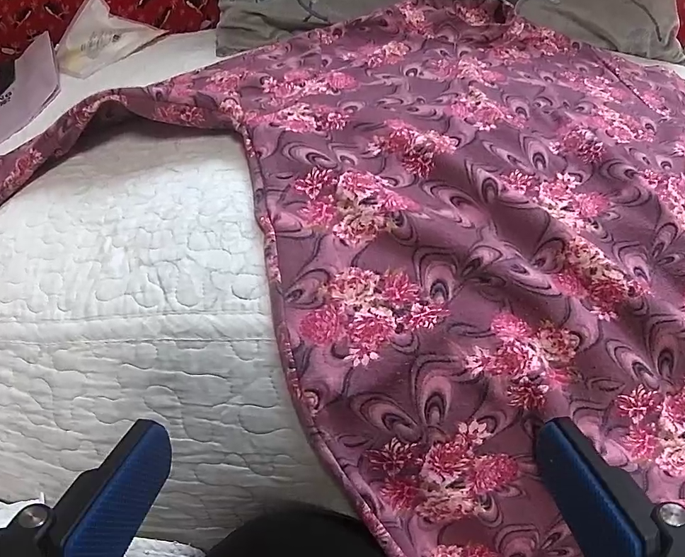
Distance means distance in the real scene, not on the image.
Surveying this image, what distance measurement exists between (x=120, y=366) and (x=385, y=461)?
15.8 centimetres

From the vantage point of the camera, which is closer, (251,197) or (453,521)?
(453,521)

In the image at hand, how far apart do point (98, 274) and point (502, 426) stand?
0.863 feet

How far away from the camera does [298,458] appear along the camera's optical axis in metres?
0.206

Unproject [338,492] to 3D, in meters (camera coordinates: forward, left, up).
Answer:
(0.201, 0.003, -0.107)

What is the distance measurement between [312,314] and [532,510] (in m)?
0.149

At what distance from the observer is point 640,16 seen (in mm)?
379

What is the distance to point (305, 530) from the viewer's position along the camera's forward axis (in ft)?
0.609

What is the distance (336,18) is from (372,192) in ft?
0.915

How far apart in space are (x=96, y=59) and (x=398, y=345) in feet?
1.998

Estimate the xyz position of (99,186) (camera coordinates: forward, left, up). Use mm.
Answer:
(312, 199, 77)

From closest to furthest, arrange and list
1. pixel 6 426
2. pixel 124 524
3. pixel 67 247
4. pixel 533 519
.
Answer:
pixel 124 524 → pixel 533 519 → pixel 6 426 → pixel 67 247

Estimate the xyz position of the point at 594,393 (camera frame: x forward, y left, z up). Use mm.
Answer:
(194, -131, -59)

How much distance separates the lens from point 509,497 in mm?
176

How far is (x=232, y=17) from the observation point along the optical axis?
44.3 centimetres

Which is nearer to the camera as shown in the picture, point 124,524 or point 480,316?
point 124,524

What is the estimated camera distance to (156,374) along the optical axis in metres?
0.224

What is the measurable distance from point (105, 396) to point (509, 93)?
0.376m

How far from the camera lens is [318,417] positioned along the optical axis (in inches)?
8.05

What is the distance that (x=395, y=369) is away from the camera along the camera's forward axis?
0.208 metres

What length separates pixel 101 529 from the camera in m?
0.066

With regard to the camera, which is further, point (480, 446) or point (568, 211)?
point (568, 211)

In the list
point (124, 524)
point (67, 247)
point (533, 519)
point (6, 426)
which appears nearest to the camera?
point (124, 524)
